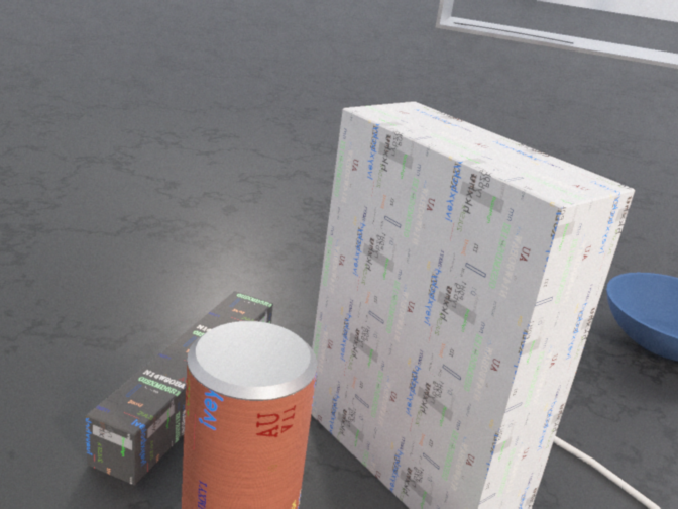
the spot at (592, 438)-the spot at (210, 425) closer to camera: The spot at (210, 425)
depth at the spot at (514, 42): 218.6 centimeters
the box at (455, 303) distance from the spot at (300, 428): 10.4 centimeters
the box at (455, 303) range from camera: 38.7 centimeters
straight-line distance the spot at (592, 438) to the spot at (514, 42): 184.8 centimeters
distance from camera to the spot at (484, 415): 38.6 centimeters
